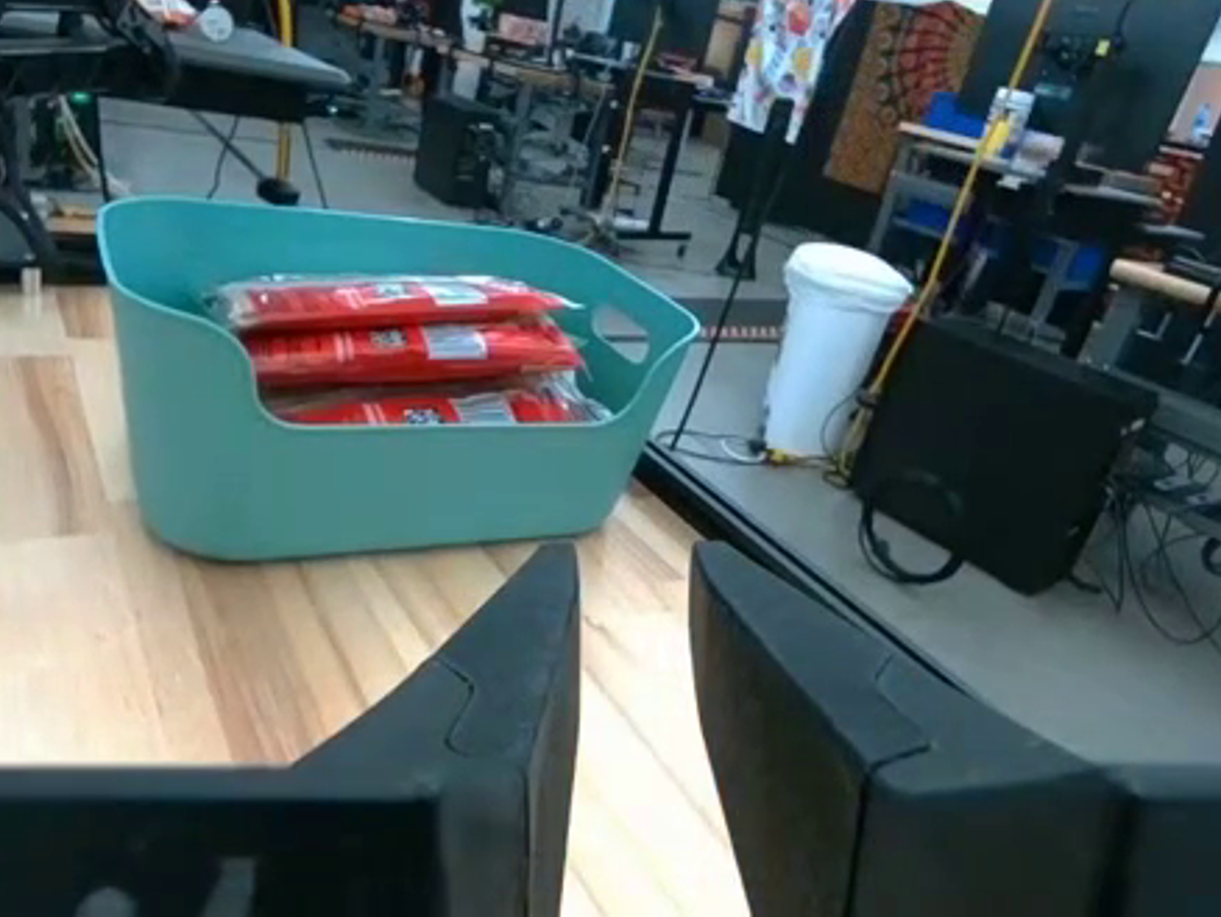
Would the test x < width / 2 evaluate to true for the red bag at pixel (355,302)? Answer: Yes.
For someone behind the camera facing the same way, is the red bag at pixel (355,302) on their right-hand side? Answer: No.
